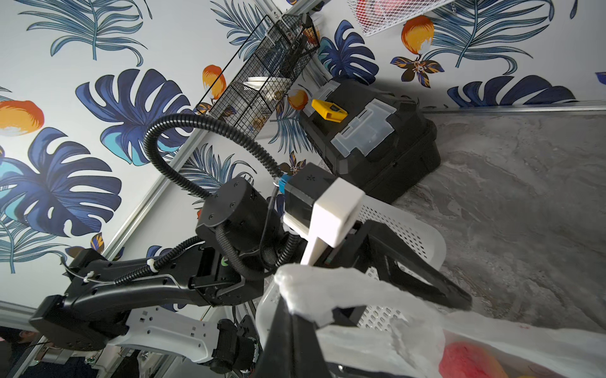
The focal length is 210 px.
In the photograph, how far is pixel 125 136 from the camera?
0.581 metres

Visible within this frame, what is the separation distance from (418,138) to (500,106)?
0.234 metres

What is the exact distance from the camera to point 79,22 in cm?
50.0

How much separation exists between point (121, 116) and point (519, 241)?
88.8cm

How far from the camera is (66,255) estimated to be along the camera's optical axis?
1.917 feet

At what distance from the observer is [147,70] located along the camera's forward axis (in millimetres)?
573

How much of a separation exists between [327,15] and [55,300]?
75.0cm

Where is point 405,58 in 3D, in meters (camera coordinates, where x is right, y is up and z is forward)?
(0.285, 0.301, 0.538)

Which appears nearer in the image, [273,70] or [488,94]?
[488,94]

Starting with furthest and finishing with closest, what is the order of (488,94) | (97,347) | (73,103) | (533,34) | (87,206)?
(87,206), (73,103), (488,94), (533,34), (97,347)

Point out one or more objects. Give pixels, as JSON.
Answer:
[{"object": "handle", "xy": [305, 284]}]

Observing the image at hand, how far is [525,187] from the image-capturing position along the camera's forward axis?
364mm

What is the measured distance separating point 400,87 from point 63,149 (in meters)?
0.920

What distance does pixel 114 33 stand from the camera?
530 mm

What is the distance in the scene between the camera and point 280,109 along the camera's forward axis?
77.8cm

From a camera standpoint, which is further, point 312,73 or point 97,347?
point 312,73

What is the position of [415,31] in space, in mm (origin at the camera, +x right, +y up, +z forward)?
(270, 317, 470)

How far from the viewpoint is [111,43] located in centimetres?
53.1
